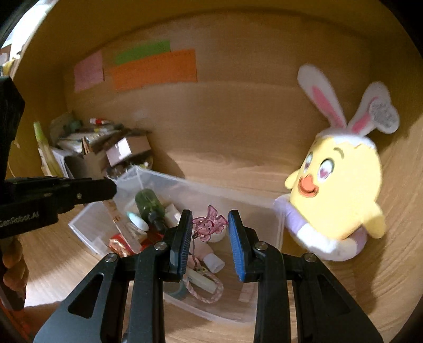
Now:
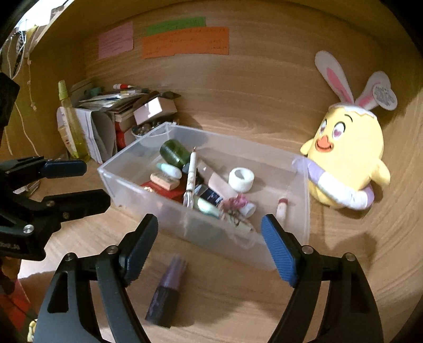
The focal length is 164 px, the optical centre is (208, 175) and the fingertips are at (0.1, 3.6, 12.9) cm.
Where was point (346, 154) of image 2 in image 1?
[333, 199]
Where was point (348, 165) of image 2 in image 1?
[335, 213]
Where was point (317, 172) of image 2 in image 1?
[296, 224]
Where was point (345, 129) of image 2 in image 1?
[334, 167]
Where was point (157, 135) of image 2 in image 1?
[129, 178]
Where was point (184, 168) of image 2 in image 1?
[151, 218]
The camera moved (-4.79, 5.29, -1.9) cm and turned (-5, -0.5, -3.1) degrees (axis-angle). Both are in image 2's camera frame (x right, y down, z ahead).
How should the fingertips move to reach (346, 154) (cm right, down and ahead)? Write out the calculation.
Match in image 1: (333, 199)
Lens distortion: too large to triangulate
Depth ≈ 16.5 cm
Right of the camera ≈ 19.1 cm
Down from the camera ≈ -2.9 cm
From the fingertips = (right, down, depth) - fingertips = (19.1, -2.9, 16.5) - (0.1, 3.6, 12.9) = (19.0, -6.5, 3.6) cm
Between the fingers? no
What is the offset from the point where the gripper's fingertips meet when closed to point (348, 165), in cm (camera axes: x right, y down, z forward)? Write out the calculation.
Match in image 1: (335, 213)
Lens distortion: too large to triangulate
Depth ≈ 16.3 cm
Right of the camera ≈ 19.3 cm
Down from the camera ≈ -1.4 cm
From the fingertips = (right, down, depth) - fingertips = (19.3, -1.4, 16.3) - (0.1, 3.6, 12.9) = (19.2, -5.0, 3.4) cm
Between the fingers? no
